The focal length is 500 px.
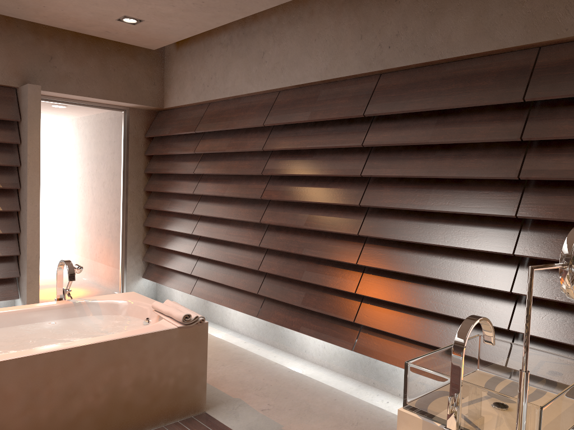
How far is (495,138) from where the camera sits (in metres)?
2.51

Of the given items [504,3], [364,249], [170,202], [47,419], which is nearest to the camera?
[47,419]

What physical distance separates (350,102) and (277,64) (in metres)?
0.85

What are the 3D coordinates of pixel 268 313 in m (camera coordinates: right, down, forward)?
(-0.14, 0.77, 3.87)

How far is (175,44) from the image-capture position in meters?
4.95

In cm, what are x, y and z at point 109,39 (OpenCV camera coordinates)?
(-159, -158, 446)

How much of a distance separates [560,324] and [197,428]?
1848mm

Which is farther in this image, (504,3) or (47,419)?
(504,3)

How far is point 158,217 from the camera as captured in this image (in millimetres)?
5197

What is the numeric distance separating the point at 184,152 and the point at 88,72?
3.74ft

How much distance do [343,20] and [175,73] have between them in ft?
7.22

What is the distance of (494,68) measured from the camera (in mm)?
2628

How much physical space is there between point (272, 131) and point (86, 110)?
7.02 feet

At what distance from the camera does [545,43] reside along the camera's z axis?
2454 mm

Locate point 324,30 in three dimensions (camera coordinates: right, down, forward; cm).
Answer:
(26, -129, 347)

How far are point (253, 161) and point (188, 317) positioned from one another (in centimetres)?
176

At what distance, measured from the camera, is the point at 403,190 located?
9.80 ft

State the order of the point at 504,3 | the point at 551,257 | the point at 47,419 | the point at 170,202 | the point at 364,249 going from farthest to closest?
the point at 170,202
the point at 364,249
the point at 504,3
the point at 551,257
the point at 47,419

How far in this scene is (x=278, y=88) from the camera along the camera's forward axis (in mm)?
3856

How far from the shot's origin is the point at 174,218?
4979 mm

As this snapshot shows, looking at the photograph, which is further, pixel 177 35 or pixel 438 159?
pixel 177 35

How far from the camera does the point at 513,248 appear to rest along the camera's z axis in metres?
2.47

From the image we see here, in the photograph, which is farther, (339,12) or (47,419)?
(339,12)
